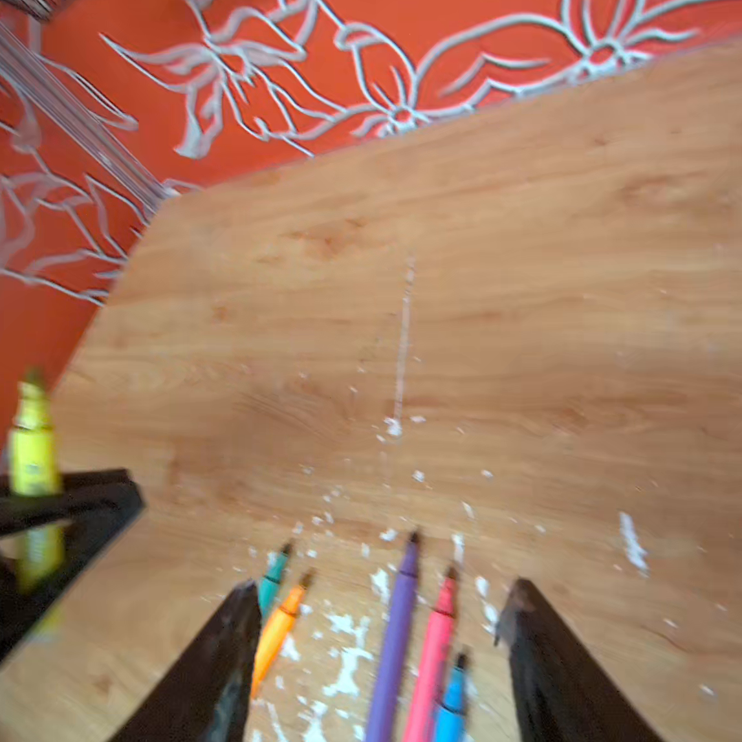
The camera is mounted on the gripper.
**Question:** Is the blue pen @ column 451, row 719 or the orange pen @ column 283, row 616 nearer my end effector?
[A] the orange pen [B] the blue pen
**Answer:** B

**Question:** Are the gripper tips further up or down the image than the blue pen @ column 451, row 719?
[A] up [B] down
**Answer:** A

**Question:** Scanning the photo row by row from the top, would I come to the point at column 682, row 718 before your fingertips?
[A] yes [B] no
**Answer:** B

